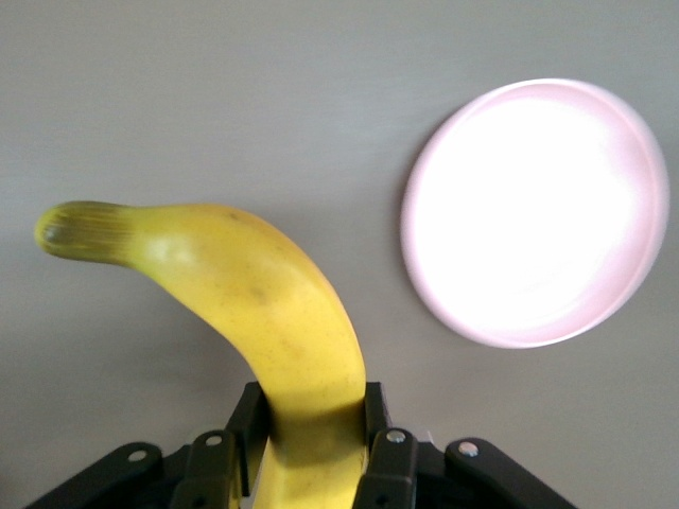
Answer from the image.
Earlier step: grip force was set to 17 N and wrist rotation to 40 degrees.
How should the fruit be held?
Gently, without squeezing hard.
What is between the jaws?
The banana is between the two black gripper jaws.
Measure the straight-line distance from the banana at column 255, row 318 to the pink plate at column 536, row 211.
27.0 centimeters.
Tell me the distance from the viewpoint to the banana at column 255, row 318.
12.1 centimeters.
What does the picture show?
A black gripper holds a yellow banana near a bright, pale pink round dish on a plain grey surface.
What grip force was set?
17 N
